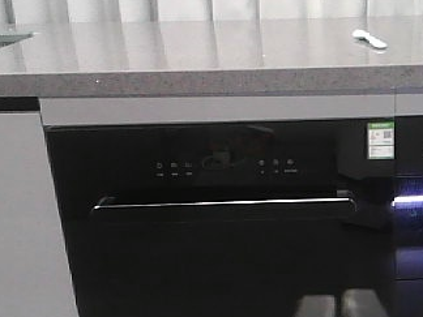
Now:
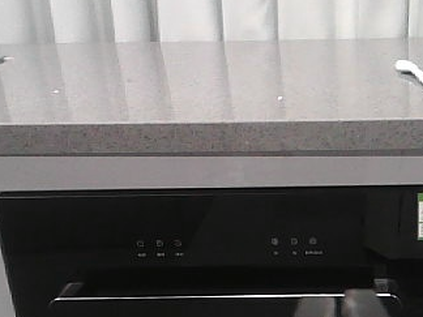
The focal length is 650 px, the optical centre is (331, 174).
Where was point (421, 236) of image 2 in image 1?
[370, 156]
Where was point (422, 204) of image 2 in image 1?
[371, 131]
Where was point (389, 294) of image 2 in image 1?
[347, 198]
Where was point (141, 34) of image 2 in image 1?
[143, 16]
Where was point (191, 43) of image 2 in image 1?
[186, 23]
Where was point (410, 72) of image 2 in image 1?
[364, 38]
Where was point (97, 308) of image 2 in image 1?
[126, 216]
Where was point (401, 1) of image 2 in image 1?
out of view
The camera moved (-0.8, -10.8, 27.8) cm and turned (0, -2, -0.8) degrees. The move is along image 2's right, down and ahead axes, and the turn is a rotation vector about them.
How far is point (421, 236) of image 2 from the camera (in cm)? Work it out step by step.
Same point in image 1: (370, 156)
Lens distortion: small
Corrected for the turn = (370, 156) rotated by (0, 2, 0.8) degrees = (393, 157)
Parallax in y = 157 - 236 = -79 px
Pixels from centre = 157 - 174 = -17 px
Depth = (focal length * move down - pixels from centre * move ahead) / parallax = (650 * (-10.8) - (-17) * 27.8) / (-79) = (-7020 - (-472.6)) / (-79) = -6547.4 / (-79) = 82.9 cm
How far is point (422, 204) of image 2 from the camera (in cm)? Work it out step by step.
Same point in image 1: (371, 131)
Lens distortion: small
Corrected for the turn = (371, 131) rotated by (0, 2, 0.8) degrees = (394, 132)
Parallax in y = 132 - 204 = -72 px
Pixels from centre = 132 - 174 = -42 px
Depth = (focal length * move down - pixels from centre * move ahead) / parallax = (650 * (-10.8) - (-42) * 27.8) / (-72) = (-7020 - (-1167.6)) / (-72) = -5852.4 / (-72) = 81.3 cm
